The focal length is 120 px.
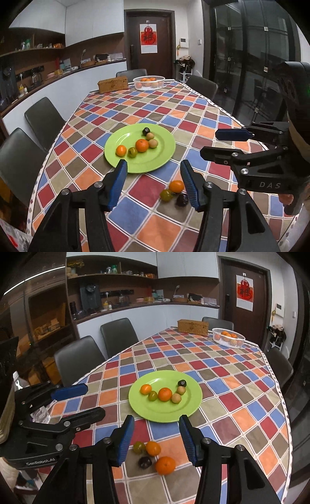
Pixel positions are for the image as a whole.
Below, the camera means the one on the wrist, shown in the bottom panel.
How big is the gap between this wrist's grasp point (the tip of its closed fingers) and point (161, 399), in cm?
20.5

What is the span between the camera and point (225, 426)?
0.264 meters

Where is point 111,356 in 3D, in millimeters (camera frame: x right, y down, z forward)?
(-423, -272, 1028)

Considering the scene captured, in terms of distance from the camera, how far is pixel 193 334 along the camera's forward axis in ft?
2.847

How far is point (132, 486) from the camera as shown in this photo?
6.75 inches

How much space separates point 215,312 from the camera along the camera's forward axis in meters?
1.422

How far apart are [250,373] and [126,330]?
112.8cm

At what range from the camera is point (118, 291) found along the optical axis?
1.268 m

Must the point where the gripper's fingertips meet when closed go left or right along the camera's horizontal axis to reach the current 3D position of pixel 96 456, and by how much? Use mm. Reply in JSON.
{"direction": "left", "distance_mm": 38}

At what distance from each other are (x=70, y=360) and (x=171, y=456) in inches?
34.86

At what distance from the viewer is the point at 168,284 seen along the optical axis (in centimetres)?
164.0

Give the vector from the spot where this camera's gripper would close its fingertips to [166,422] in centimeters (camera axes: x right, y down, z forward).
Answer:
(2.1, 5.0, 14.4)

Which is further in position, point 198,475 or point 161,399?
point 161,399

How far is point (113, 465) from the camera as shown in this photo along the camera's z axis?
2.36 inches

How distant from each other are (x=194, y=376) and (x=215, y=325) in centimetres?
94.9

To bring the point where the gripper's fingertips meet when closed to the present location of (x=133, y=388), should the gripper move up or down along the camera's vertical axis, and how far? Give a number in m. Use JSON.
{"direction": "up", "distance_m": 0.028}

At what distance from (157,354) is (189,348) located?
0.199m

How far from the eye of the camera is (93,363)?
822 millimetres

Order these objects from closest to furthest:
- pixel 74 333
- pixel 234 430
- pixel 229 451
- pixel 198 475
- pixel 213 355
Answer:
1. pixel 229 451
2. pixel 198 475
3. pixel 234 430
4. pixel 213 355
5. pixel 74 333

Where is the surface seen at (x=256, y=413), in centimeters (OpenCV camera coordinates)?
(31.5, 8.9, 27.1)

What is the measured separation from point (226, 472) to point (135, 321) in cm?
153.0

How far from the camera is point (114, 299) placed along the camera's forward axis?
50.86 inches

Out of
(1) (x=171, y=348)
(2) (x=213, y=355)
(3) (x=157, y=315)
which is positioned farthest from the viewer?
(3) (x=157, y=315)

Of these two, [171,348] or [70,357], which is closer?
[171,348]

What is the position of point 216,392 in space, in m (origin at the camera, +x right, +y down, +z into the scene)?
(0.198, 0.022, 0.362)

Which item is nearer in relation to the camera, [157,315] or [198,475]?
[198,475]

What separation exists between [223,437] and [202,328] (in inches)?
32.40
